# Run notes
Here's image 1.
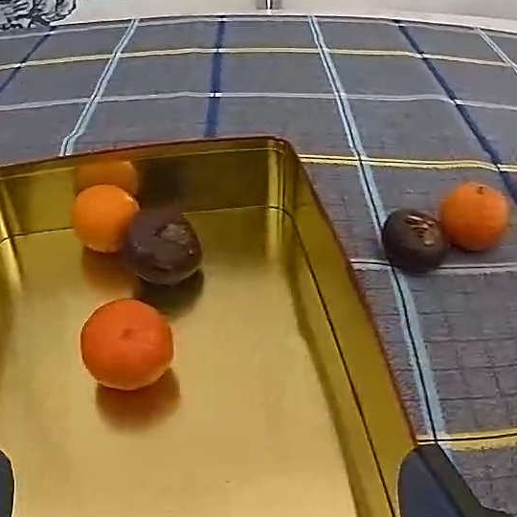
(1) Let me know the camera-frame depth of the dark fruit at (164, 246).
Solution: About 288 mm.
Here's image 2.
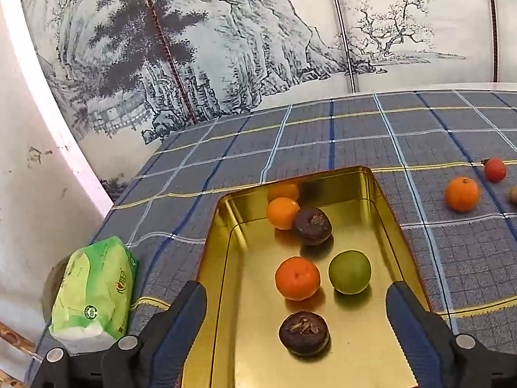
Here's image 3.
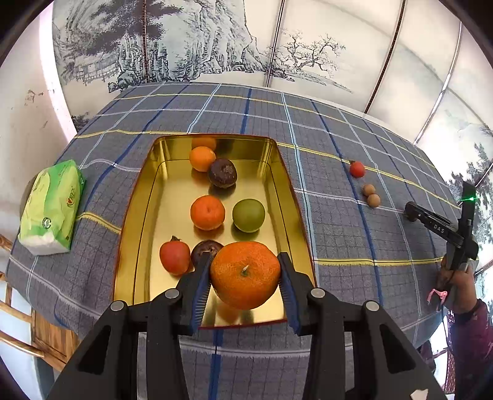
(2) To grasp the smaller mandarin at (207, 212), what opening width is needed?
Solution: About 39 mm.
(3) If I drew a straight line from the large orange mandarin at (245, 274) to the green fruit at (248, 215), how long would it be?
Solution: About 117 mm.
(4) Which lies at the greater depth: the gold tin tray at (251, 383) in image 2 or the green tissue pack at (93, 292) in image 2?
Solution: The green tissue pack.
